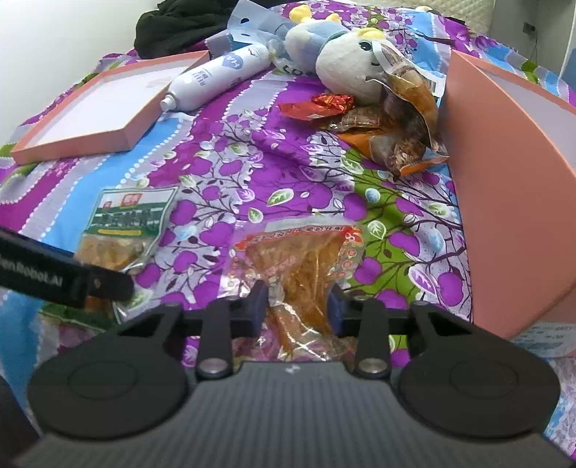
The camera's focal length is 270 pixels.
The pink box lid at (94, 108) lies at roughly 0.400 m from the camera.
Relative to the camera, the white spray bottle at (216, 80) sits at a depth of 0.351 m.
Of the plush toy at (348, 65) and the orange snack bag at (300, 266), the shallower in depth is the orange snack bag.
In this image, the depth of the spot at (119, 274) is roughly 0.145 m.
